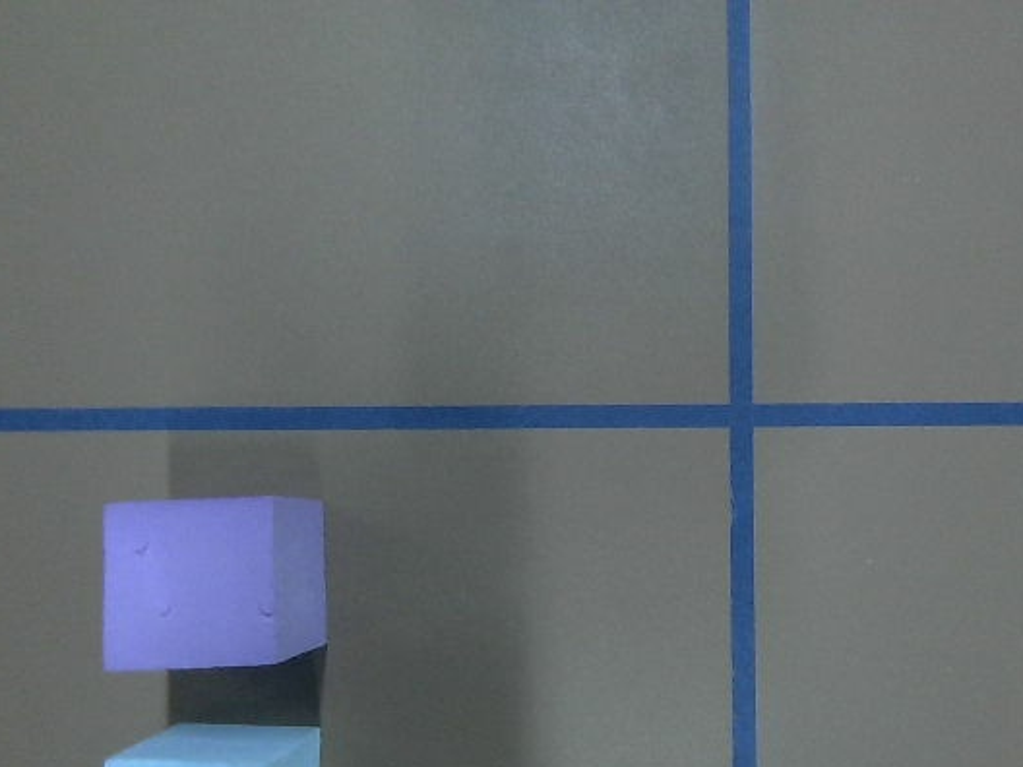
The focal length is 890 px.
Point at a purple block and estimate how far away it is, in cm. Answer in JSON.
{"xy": [214, 582], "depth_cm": 31.9}
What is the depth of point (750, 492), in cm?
38.3
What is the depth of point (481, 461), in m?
0.38
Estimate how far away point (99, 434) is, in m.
0.38
